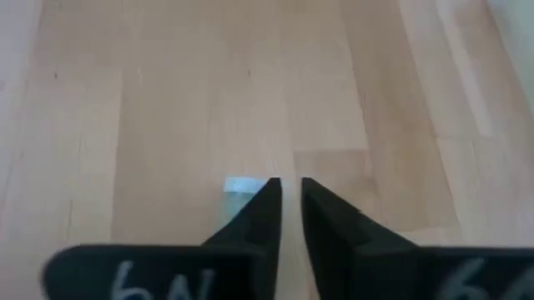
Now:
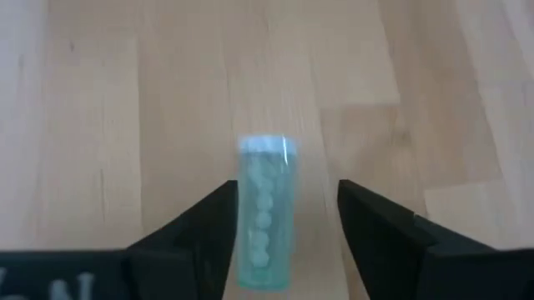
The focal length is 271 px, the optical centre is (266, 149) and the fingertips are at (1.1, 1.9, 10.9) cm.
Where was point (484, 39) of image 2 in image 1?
[440, 96]
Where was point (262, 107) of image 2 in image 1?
[240, 150]
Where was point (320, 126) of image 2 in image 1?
[295, 169]
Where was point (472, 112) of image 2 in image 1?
[431, 161]
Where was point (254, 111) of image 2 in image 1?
[232, 153]
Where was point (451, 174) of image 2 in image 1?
[413, 218]
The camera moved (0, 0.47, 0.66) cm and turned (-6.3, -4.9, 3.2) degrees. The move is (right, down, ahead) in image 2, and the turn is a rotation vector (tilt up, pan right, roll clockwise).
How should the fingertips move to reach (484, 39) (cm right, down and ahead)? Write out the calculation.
Match in image 1: (440, 96)
Lens distortion: small
With the camera's turn undone = (440, 96) rotated by (6.3, 4.9, -3.2) degrees = (477, 48)
Shift in y = 48 - 39 = 9 px, too small to triangulate
Estimated depth ≈ 15.9 cm
Right of the camera ≈ 13.0 cm
Down from the camera ≈ -6.5 cm
From the fingertips = (right, down, depth) - fingertips = (13.0, -6.5, 15.9) - (1.1, 1.9, 10.9) = (11.9, -8.4, 5.0) cm
Would the fingertips close on that exact spot? no
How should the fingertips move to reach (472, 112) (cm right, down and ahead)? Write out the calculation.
Match in image 1: (431, 161)
Lens distortion: small
With the camera's turn undone = (431, 161) rotated by (6.3, 4.9, -3.2) degrees = (465, 120)
Shift in y = 120 - 112 = 8 px, too small to triangulate
Estimated depth ≈ 14.9 cm
Right of the camera ≈ 11.5 cm
Down from the camera ≈ -2.1 cm
From the fingertips = (right, down, depth) - fingertips = (11.5, -2.1, 14.9) - (1.1, 1.9, 10.9) = (10.4, -4.0, 4.0) cm
Would the fingertips close on that exact spot? no
